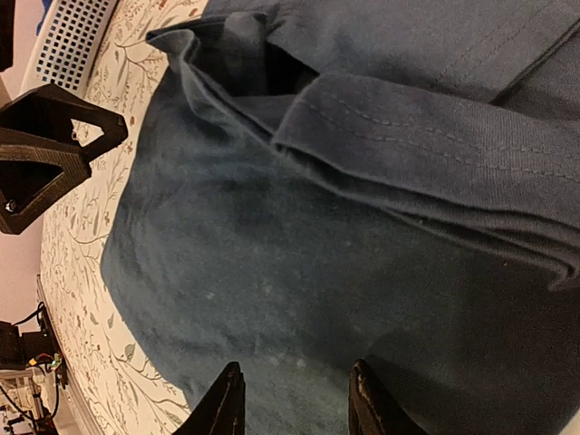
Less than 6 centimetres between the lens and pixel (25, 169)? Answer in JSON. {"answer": false}
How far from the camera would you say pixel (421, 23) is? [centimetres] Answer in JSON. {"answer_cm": 8.9}
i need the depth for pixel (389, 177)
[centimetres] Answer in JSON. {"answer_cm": 6.3}
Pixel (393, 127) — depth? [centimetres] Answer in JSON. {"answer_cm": 6.7}
